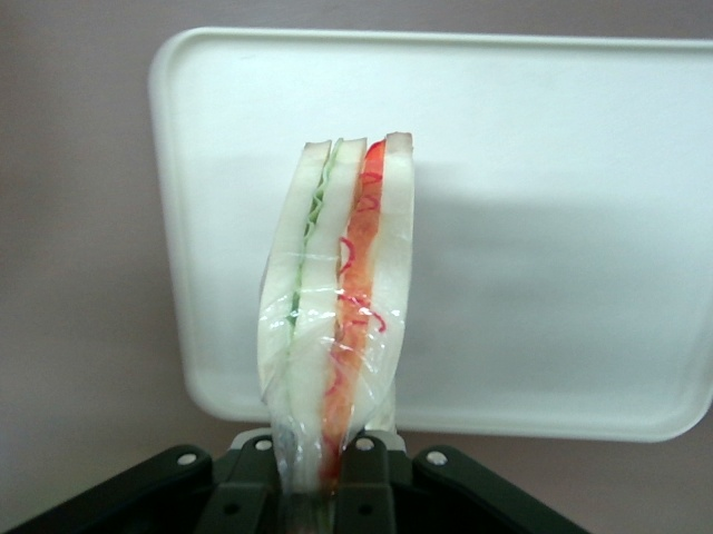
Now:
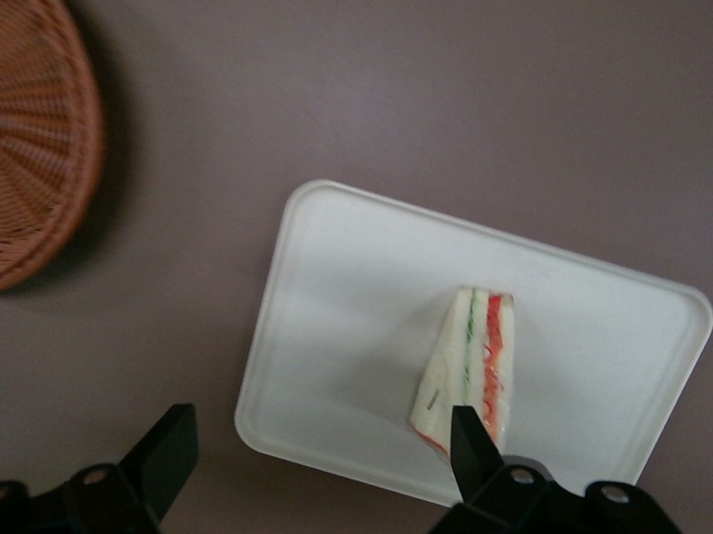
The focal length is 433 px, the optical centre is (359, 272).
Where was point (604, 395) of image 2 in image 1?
[664, 243]
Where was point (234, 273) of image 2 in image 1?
[126, 201]
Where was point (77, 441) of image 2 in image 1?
[30, 449]
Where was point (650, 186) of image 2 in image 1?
out of view
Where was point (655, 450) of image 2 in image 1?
out of view
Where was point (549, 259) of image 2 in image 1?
[550, 62]
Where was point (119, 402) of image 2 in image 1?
[57, 395]
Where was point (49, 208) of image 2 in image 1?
out of view
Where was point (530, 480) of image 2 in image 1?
on the gripper
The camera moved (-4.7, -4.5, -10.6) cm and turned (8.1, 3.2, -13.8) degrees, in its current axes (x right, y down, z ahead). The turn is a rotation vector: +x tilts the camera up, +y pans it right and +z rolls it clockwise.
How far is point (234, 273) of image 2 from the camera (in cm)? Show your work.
Match in image 1: (126, 201)
Lens distortion: small
Corrected for the turn = (126, 201) rotated by (-8.1, -3.2, 13.8) degrees = (117, 204)
Shift in x = 117 - 234 = -117 px
Pixels from centre = 117 - 359 = -242 px
Depth = (focal length × move right - pixels from centre × move ahead) / shift = (433 × (-4.7) - (-242) × (-10.6)) / (-117) = (-2035.1 - 2565.2) / (-117) = -4600.3 / (-117) = 39.3 cm
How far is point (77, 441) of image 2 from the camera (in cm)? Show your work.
Match in image 1: (30, 449)
Lens distortion: small
Corrected for the turn = (30, 449) rotated by (-8.1, -3.2, 13.8) degrees = (-76, 437)
Shift in x = -76 - 77 = -153 px
Pixels from centre = -76 - 359 = -435 px
Depth = (focal length × move right - pixels from centre × move ahead) / shift = (433 × (-4.7) - (-435) × (-10.6)) / (-153) = (-2035.1 - 4611) / (-153) = -6646.1 / (-153) = 43.4 cm
